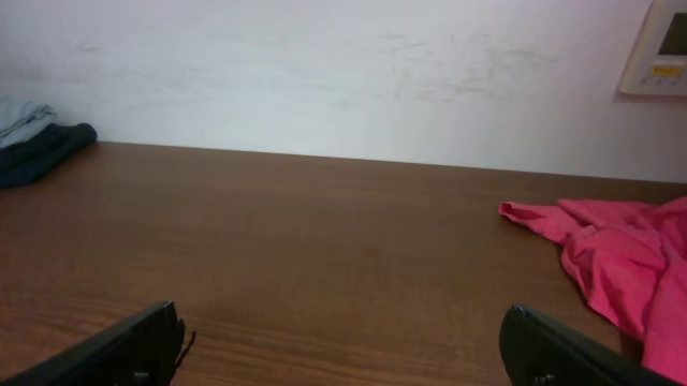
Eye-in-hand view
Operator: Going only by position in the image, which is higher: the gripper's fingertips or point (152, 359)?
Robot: the gripper's fingertips
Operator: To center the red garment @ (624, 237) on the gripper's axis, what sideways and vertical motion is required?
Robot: 306 mm right; 130 mm down
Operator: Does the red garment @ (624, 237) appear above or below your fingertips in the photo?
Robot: above
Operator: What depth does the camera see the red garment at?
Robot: 374 mm
